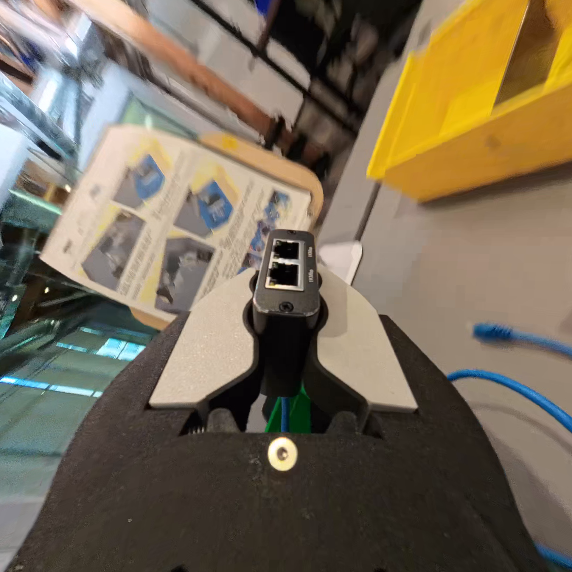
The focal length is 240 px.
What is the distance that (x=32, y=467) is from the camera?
2299 millimetres

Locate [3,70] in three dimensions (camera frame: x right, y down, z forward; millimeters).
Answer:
(-3113, -2378, 2644)

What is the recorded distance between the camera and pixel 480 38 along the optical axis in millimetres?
324

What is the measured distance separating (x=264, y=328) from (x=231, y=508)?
0.047m

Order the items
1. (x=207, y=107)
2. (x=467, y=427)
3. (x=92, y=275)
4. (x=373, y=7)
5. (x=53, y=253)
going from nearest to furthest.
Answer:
(x=467, y=427), (x=92, y=275), (x=53, y=253), (x=373, y=7), (x=207, y=107)

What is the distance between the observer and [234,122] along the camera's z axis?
418.2cm

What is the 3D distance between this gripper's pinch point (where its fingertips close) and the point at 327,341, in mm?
70

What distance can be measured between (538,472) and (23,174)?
4356 mm

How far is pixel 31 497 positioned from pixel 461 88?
3636 mm

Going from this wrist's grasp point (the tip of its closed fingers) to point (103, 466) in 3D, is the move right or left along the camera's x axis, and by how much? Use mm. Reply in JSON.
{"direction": "left", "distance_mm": 37}

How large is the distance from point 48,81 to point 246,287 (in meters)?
3.831

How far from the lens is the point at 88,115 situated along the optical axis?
121.24 inches

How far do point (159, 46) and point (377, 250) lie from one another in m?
3.122

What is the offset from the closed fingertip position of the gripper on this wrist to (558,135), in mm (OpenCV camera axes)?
(252, -130, 77)

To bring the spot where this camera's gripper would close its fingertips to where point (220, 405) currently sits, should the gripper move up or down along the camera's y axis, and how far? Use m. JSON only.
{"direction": "down", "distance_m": 0.041}

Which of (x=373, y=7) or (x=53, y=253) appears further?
(x=373, y=7)

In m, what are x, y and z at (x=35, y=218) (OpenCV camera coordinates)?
(-3.295, -0.884, 3.158)

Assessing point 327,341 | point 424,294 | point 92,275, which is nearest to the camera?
point 327,341

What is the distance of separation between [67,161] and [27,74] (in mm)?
889

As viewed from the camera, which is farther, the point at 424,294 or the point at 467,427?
the point at 424,294

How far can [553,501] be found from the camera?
0.575 feet

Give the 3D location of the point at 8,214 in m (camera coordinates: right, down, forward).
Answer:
(-3.163, -0.809, 2.732)

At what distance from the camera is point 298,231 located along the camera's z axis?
0.363ft

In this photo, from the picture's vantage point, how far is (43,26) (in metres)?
2.155

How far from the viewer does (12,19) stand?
1.992 meters

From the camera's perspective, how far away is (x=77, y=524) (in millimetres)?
41

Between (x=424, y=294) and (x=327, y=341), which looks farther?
(x=424, y=294)
